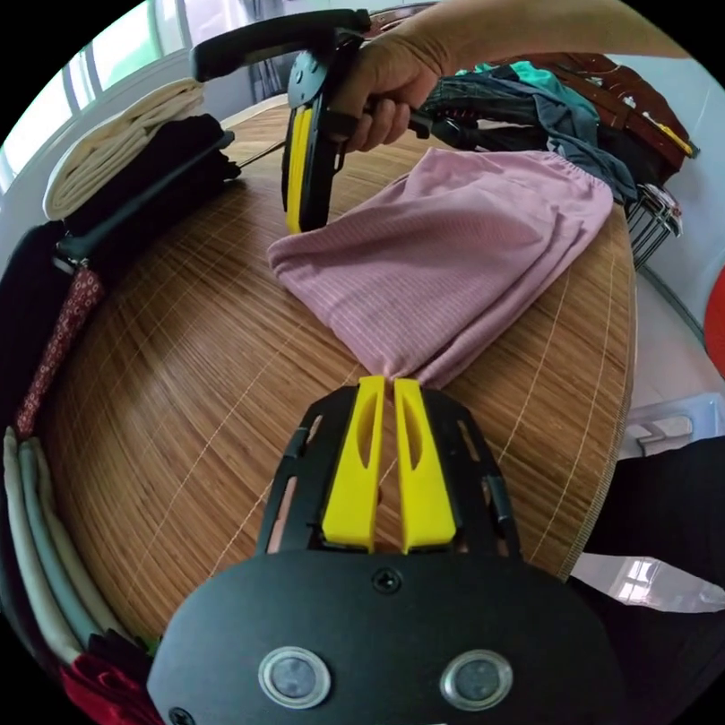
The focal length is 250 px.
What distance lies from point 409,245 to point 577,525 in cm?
36.8

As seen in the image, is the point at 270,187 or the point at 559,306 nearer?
the point at 559,306

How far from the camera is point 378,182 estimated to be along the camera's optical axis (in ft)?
1.359

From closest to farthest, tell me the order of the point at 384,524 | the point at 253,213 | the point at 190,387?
the point at 384,524 < the point at 190,387 < the point at 253,213

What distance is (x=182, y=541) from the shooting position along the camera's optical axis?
0.193 meters

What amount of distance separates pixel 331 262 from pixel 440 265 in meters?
0.126

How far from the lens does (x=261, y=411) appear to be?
248 millimetres

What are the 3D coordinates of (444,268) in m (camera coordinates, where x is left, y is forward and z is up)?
(-0.092, 0.271, 0.109)

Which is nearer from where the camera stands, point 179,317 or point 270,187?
point 179,317

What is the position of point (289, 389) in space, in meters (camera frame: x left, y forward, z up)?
(0.076, 0.256, -0.027)

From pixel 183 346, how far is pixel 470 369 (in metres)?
0.356

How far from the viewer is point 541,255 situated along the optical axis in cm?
28.8

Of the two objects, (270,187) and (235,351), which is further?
(270,187)

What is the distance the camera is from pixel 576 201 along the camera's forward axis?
0.365 m

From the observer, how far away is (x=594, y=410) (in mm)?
209

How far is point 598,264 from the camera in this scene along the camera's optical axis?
0.999 ft

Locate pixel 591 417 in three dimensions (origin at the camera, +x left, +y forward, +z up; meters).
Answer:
(-0.258, 0.206, -0.057)

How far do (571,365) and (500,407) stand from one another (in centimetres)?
11.8

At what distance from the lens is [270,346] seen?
0.916 ft

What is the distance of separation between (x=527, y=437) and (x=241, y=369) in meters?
0.313

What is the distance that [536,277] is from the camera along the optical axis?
27.1 centimetres

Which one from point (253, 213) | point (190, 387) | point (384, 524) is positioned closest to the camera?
point (384, 524)

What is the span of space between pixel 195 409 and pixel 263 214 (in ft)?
1.131
